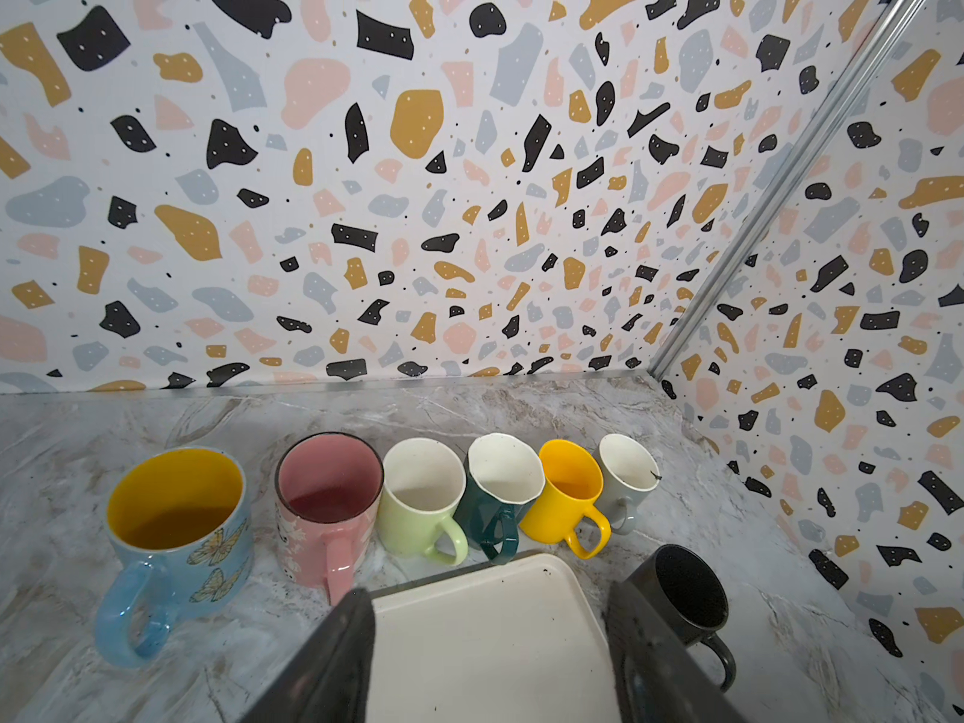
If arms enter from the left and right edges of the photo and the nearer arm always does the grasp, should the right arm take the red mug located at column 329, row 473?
no

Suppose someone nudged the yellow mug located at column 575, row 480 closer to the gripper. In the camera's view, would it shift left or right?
left

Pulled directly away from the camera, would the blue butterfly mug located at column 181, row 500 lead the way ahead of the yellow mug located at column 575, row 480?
no

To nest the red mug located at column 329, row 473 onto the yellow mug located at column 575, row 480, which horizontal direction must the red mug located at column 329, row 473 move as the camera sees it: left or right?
right

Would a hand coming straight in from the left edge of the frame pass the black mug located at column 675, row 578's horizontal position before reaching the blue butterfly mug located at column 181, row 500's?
no

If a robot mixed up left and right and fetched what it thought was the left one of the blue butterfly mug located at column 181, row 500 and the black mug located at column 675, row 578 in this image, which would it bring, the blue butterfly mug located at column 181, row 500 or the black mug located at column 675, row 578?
the black mug

